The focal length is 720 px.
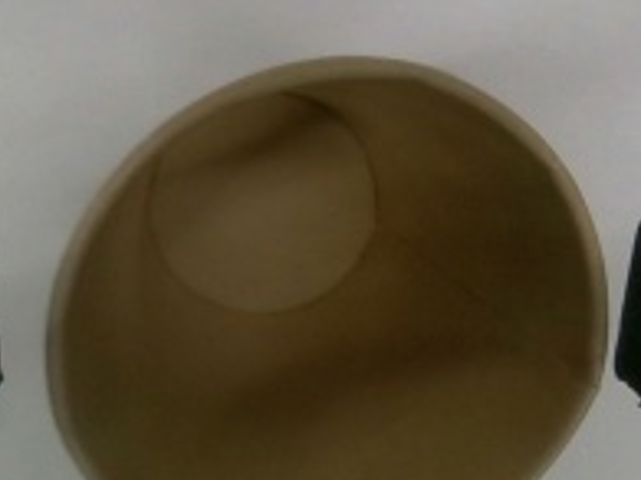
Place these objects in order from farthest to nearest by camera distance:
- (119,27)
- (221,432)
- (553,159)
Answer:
1. (119,27)
2. (221,432)
3. (553,159)

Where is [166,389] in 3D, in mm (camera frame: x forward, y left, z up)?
(123, 27, -26)

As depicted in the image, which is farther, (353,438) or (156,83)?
(156,83)

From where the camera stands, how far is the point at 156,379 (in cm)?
12.3

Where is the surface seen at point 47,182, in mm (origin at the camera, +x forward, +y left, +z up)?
(155, 62, 13)

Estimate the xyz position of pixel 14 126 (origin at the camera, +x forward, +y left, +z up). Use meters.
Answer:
(0.150, 0.068, 0.025)

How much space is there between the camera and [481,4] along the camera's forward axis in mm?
165

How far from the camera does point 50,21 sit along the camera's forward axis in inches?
5.72

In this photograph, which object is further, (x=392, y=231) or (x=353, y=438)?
(x=392, y=231)

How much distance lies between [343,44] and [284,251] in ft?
0.162

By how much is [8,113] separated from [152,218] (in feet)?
0.129

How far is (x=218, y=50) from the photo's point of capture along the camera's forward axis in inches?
6.10

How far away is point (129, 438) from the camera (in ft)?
0.340

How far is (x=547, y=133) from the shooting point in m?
0.179

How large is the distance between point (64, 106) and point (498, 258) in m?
0.096

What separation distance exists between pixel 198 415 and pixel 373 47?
0.090 meters

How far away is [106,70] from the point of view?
15.1cm

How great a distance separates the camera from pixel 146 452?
0.344ft

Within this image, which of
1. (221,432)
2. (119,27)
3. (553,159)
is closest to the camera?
(553,159)

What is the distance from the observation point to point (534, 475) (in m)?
0.105

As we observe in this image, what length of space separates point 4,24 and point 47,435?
3.95 inches

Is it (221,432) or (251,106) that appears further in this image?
(251,106)
